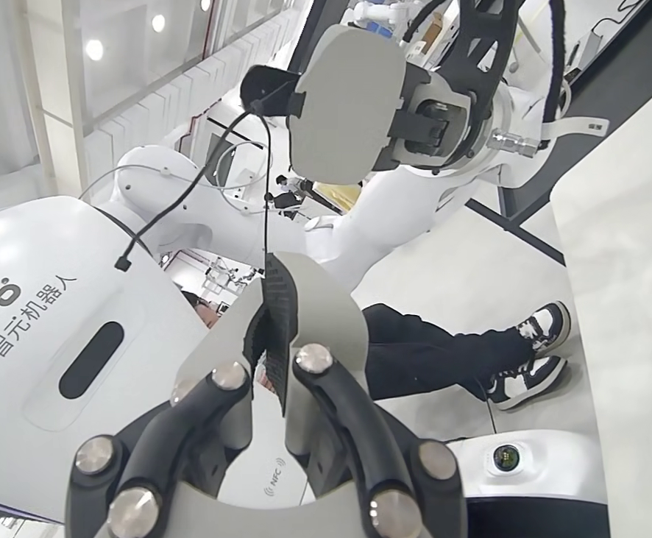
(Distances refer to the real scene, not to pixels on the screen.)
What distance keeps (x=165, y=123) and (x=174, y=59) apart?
826 mm

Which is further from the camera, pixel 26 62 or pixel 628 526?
pixel 26 62

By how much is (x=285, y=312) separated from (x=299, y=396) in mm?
25

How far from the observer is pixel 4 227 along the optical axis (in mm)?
272

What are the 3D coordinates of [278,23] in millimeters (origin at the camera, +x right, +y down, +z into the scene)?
(-652, -3422, 4694)

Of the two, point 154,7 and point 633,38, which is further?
point 154,7

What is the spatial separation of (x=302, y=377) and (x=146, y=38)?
4.330 meters

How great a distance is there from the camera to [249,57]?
449.4 centimetres

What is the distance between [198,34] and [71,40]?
208.8cm

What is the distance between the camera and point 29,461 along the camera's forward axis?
22.2 cm

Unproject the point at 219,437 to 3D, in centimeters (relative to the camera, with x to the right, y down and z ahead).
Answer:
(-2.4, 3.8, 7.8)

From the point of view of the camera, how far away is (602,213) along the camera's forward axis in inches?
16.78

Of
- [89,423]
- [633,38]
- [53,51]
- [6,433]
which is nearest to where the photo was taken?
[6,433]

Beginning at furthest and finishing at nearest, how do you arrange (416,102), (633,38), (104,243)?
(633,38) > (104,243) > (416,102)

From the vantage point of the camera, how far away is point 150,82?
3.627 metres

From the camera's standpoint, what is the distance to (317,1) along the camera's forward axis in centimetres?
65.2

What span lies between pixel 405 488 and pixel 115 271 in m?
0.300

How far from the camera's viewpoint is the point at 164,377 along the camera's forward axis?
0.298 metres

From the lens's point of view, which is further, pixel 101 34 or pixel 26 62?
pixel 101 34

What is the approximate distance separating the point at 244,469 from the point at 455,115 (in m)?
0.348

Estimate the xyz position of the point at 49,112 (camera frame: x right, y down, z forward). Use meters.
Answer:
(-2.239, -1.256, 2.517)

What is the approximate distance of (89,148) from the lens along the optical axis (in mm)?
2968

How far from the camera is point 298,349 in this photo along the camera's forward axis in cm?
8.8
